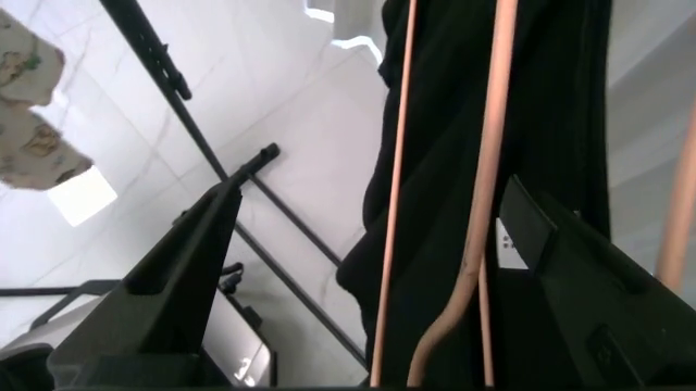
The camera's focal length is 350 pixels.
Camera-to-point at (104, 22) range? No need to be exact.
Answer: 4 ft
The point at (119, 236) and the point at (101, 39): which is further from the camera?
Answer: The point at (101, 39)
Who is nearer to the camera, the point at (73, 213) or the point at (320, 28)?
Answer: The point at (73, 213)
